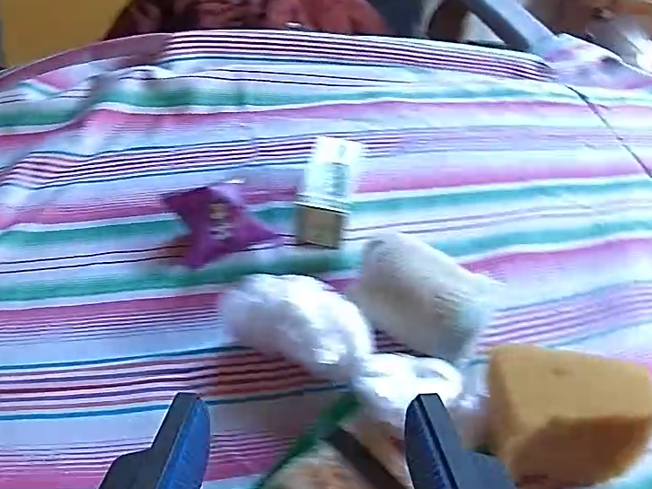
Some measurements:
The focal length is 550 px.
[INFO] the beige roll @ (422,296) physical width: 6.9cm
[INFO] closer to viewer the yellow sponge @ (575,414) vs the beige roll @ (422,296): the yellow sponge
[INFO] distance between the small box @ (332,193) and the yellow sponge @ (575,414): 18.4cm
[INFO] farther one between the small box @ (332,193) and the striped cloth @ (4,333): the small box
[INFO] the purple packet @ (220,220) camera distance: 30.0cm
